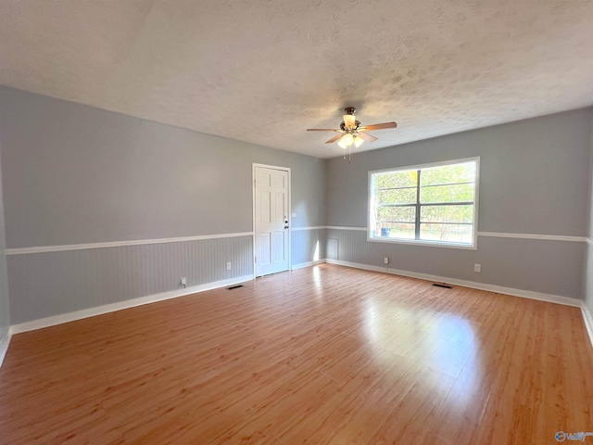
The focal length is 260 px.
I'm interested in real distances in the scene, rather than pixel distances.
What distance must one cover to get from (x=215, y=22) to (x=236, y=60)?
445 mm

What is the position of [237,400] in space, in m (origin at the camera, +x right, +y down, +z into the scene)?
(-0.42, 1.27, 1.82)

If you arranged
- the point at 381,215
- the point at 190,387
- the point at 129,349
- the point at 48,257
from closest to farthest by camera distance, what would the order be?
the point at 190,387, the point at 129,349, the point at 48,257, the point at 381,215

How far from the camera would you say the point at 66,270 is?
310cm

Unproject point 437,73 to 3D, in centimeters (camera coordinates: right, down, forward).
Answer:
(136, -143, 246)

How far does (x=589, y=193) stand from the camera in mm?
3350

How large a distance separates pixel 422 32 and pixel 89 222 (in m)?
4.07

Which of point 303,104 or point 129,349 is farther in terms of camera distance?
point 303,104

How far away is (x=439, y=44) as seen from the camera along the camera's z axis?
2.03m

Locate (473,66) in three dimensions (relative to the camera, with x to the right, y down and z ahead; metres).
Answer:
(1.62, -1.43, 2.34)

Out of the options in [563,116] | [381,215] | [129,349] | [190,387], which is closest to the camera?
[190,387]

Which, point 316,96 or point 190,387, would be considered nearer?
point 190,387

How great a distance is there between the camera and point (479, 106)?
3256 millimetres

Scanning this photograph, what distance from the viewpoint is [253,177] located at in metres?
5.00

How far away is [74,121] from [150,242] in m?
1.74

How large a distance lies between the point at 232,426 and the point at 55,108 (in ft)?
12.5

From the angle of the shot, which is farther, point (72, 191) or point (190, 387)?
point (72, 191)

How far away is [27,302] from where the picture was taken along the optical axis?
2854 mm

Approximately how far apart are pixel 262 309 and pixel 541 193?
14.3 feet

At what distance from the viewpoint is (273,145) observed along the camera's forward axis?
201 inches

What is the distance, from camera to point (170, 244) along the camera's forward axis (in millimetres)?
3979

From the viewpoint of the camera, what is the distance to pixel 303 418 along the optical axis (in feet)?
5.44

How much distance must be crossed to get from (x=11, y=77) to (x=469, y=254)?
6.38 metres
